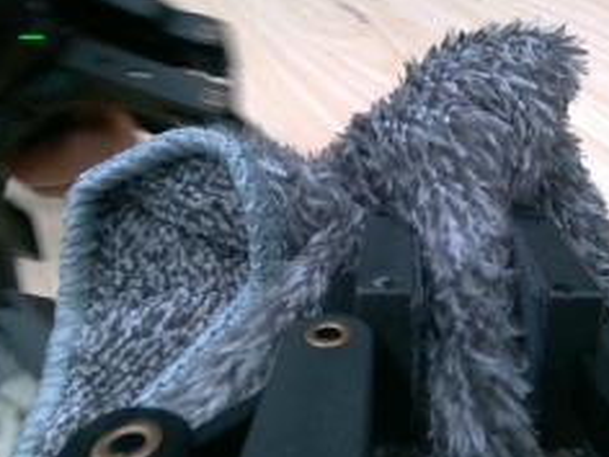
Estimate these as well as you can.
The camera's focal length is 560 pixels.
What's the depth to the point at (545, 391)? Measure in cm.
7.1
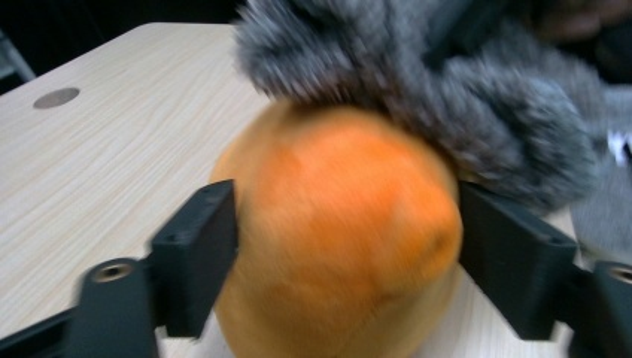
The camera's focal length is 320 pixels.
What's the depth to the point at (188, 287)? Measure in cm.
6.4
